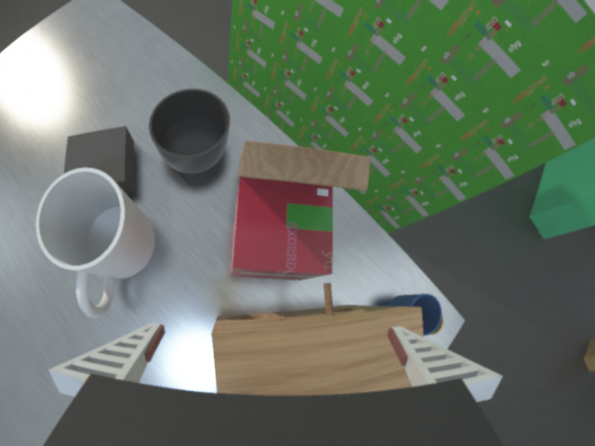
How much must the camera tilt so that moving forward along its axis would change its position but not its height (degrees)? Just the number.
71
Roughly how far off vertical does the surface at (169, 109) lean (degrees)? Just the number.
3
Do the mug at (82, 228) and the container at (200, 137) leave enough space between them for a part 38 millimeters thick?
Yes
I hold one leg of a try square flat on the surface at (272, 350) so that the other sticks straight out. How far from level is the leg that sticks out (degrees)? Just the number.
90
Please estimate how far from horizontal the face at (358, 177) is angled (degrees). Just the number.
22
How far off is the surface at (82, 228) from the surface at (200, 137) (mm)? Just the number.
159
